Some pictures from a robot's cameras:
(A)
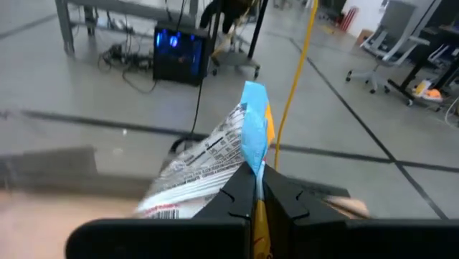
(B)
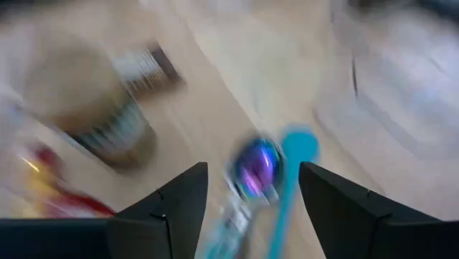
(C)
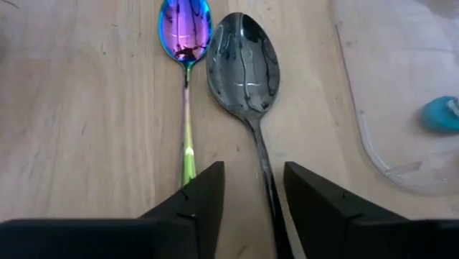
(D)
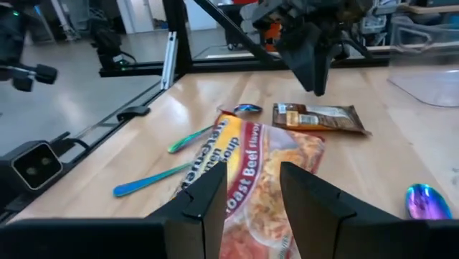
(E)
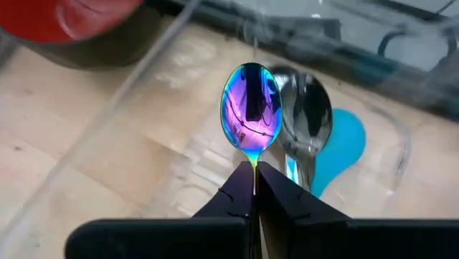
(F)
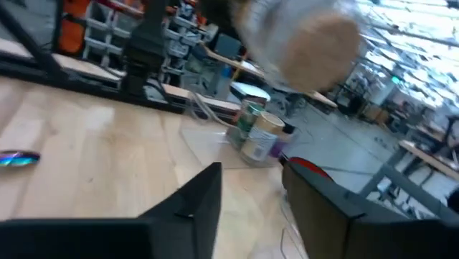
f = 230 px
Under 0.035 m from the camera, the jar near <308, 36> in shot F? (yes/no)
no
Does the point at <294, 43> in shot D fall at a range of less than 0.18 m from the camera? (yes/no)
no
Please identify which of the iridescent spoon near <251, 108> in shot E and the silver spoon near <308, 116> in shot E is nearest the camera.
the iridescent spoon
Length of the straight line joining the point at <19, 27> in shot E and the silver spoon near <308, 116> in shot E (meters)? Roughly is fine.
0.2 m
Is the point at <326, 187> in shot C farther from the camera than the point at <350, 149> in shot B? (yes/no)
no
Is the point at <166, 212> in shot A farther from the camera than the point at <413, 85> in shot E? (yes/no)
no
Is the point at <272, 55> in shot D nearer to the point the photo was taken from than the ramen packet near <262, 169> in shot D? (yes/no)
no
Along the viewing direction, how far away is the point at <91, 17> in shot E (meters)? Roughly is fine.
0.2 m
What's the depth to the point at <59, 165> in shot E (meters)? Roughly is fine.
0.2 m
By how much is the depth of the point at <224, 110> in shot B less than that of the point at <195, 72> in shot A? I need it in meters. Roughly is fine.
2.0 m
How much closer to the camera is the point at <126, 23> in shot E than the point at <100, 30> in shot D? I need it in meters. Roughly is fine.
0.5 m
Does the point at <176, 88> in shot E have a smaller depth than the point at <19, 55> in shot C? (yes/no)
no
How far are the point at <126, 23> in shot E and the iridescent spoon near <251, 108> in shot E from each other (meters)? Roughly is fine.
0.1 m
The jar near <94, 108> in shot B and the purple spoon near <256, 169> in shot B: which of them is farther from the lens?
the purple spoon
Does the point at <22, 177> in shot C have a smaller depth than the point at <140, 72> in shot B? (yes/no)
yes
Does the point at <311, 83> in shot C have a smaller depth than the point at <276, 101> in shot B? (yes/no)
yes
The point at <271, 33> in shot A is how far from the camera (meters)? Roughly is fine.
4.7 m
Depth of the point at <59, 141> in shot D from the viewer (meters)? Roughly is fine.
0.3 m
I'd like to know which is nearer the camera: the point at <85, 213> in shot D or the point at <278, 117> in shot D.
the point at <85, 213> in shot D
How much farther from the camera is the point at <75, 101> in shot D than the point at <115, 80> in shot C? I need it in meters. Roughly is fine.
2.6 m
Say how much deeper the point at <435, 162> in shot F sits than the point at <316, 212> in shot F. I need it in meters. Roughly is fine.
1.9 m
